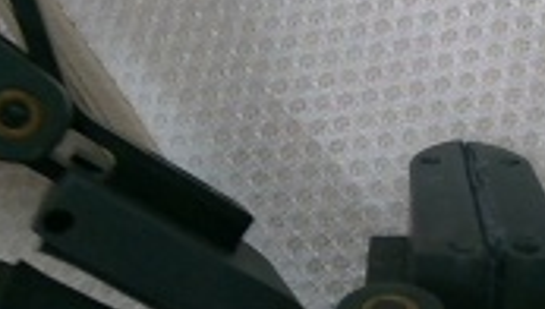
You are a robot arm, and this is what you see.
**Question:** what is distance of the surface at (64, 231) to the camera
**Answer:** roughly 7.8 centimeters

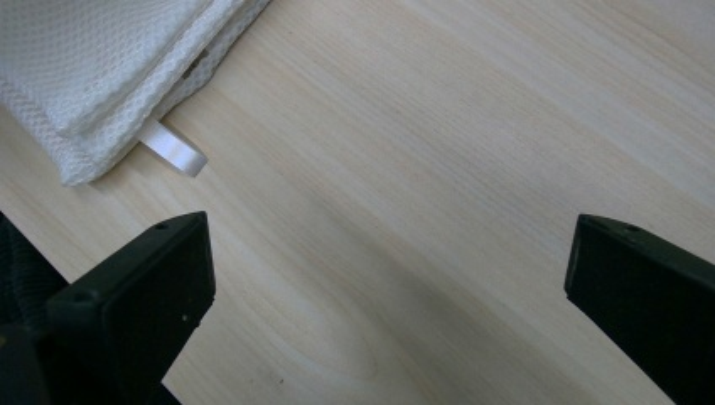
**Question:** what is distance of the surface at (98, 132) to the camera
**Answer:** roughly 15.3 centimeters

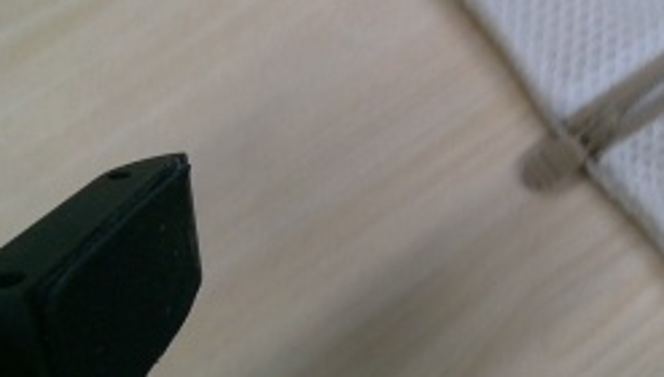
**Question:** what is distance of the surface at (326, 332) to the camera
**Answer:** roughly 15.5 centimeters

